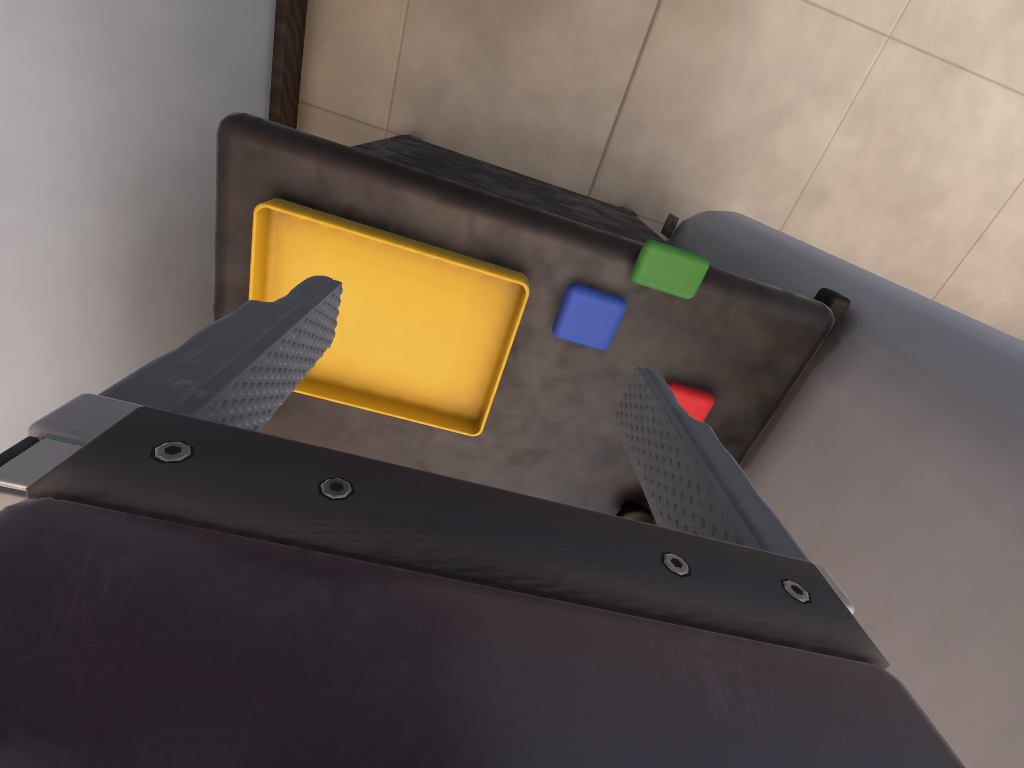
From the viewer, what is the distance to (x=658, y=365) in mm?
471

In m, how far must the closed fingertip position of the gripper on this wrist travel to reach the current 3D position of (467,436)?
0.334

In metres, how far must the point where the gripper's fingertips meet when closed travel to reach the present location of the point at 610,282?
0.275

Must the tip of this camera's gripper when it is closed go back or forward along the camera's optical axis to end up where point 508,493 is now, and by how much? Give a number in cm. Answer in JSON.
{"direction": "back", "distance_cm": 10.8}

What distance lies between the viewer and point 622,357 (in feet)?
1.531

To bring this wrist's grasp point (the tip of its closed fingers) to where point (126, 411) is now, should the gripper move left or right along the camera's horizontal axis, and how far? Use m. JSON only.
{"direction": "left", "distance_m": 0.054}

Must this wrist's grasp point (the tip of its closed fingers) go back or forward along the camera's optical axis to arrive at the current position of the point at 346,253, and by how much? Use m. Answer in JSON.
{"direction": "forward", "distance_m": 0.230}

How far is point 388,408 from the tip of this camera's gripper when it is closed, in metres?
0.304

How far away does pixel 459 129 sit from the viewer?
103.1 centimetres

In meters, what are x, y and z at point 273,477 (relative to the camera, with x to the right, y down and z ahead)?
(-0.031, 0.012, 0.065)

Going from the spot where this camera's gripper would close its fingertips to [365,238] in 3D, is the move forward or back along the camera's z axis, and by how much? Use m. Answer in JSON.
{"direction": "forward", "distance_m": 0.224}

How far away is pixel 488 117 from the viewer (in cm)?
102.0

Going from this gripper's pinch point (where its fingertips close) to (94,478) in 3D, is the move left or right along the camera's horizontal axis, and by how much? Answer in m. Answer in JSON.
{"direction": "left", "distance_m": 0.038}

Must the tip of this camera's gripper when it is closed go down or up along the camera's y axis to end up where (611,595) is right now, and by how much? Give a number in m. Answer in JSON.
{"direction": "down", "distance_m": 0.039}

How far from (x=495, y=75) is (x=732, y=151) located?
52.2 centimetres

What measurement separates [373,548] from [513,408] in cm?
43.5

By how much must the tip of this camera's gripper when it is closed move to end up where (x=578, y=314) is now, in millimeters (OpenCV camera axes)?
(67, -49, 243)

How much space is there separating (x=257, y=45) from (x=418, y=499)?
3.446 feet

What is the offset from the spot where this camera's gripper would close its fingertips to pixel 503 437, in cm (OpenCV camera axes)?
(0.0, 6.7, 32.6)

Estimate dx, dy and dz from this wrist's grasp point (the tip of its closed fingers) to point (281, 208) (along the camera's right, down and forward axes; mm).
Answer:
(-165, -121, 187)
